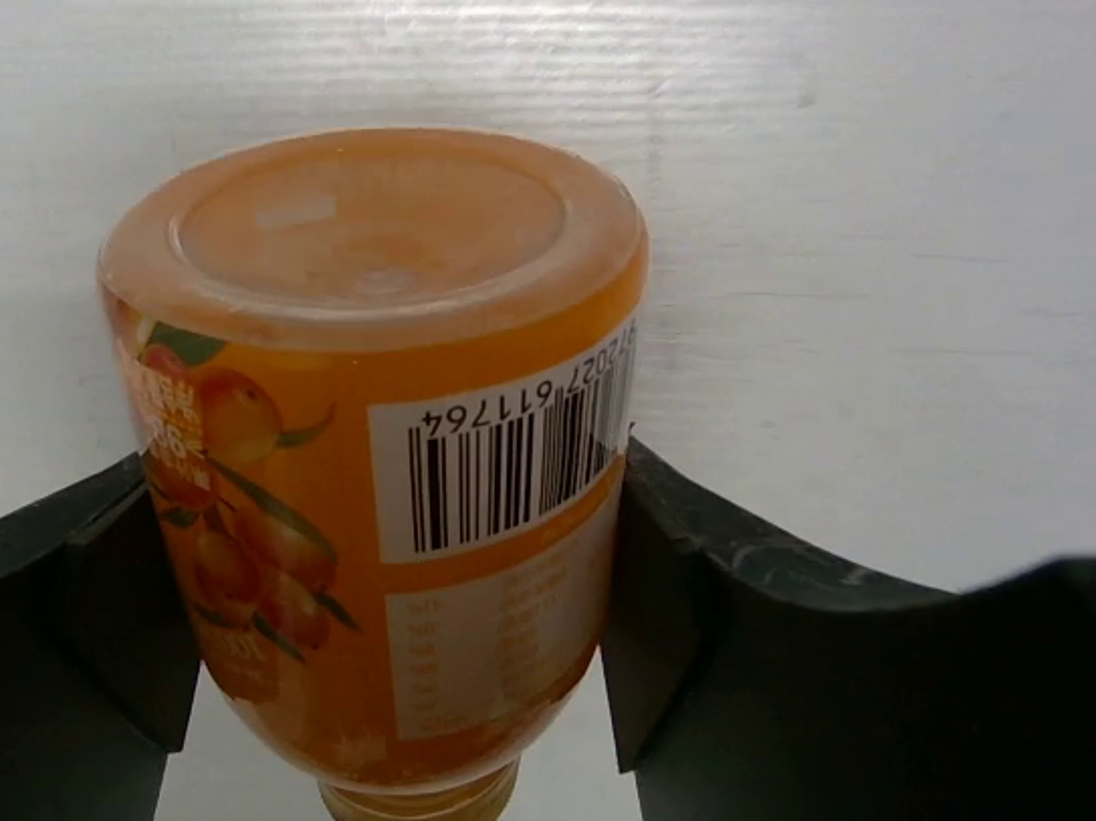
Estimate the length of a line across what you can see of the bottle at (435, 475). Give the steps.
Physical span ≈ 5.9 cm
Endpoints: (146, 475), (620, 475)
Apparent span = 620 − 146 = 474 px
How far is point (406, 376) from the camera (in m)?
0.077
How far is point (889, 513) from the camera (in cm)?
18.7
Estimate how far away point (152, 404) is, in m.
0.086
